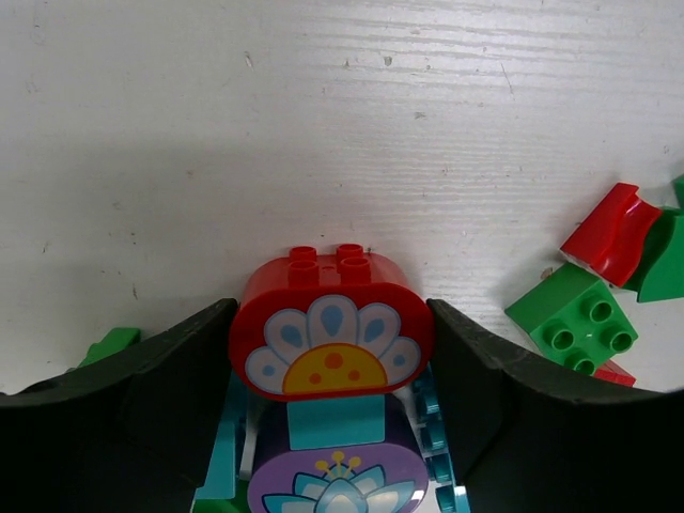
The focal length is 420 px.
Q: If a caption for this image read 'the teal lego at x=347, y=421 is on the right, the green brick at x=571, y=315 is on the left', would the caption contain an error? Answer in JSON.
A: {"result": "yes"}
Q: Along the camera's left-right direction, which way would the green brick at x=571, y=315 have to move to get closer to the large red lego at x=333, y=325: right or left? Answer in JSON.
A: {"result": "left"}
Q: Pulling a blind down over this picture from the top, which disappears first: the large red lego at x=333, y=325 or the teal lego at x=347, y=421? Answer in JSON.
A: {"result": "the large red lego"}
